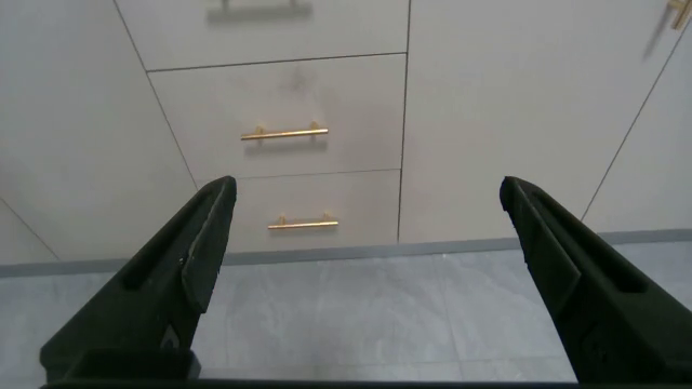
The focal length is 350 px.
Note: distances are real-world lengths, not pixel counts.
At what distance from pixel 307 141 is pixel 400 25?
0.265 m

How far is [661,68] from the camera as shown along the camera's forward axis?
62.3cm

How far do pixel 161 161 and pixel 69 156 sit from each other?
0.175 m

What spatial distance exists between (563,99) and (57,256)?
4.098 ft

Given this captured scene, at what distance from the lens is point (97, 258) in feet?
3.095

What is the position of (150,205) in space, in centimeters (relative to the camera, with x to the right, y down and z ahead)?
(-43.3, 3.1, 79.5)

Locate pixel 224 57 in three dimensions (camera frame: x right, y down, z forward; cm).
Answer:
(-18.9, -21.5, 56.3)

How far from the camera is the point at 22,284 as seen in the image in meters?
0.973

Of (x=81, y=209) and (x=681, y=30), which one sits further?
(x=81, y=209)

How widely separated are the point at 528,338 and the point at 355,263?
0.430 metres

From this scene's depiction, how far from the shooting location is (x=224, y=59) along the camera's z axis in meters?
0.566

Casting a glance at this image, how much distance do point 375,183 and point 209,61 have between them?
403 mm

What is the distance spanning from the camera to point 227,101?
0.616 metres

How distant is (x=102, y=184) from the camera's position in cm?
74.3

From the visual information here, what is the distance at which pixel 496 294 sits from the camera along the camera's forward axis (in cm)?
84.2

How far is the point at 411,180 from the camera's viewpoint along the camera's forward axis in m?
0.778

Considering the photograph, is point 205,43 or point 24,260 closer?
point 205,43

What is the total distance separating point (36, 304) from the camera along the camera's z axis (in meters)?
0.928

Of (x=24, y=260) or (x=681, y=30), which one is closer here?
(x=681, y=30)

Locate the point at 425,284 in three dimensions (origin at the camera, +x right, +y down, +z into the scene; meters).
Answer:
(0.204, 0.229, 0.873)

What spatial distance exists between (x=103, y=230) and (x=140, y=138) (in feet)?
1.104
